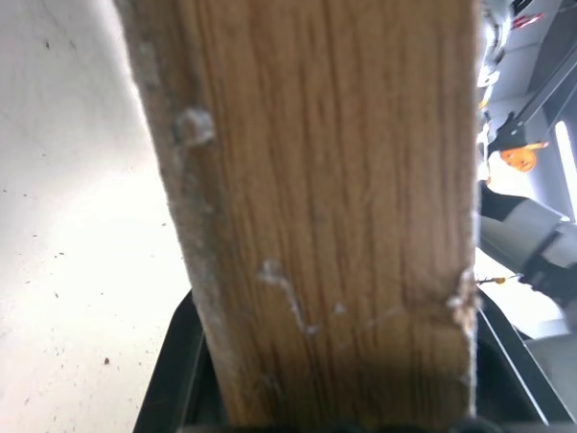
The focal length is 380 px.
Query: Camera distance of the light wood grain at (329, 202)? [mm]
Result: roughly 52 millimetres
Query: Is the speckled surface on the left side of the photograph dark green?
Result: No, it is pale, whitish grey.
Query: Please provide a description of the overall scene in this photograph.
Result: A piece of brown wood with visible grain and worn, whitish marks is seen very close to the camera, with dark gripper parts near the bottom. A pale surface scattered with small dark specks lies to the left. To the right, the blurred background includes grey and white equipment, an orange object and a bright light.
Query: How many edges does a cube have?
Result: Twelve edges.
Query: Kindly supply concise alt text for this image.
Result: A close-up view of a worn piece of brown wood in front of a pale, speckled surface and a blurred indoor background.
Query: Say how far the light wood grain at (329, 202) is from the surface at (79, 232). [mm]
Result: roughly 127 millimetres
